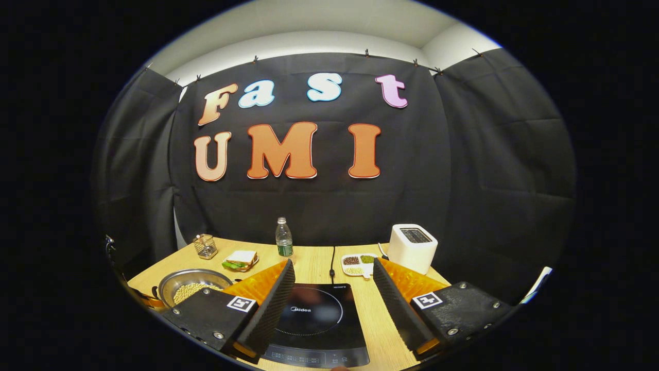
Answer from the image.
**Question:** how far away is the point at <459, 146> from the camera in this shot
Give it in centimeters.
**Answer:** 68.5 centimeters or so.

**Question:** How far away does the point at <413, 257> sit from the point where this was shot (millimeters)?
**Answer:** About 410 millimeters.

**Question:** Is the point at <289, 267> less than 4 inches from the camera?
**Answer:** no

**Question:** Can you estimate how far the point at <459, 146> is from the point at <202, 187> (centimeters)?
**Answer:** roughly 152.8 centimeters

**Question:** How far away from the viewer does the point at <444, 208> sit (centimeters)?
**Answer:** Estimated at 80.8 centimeters.

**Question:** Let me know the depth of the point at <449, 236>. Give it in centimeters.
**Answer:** It's about 75.0 centimeters away.

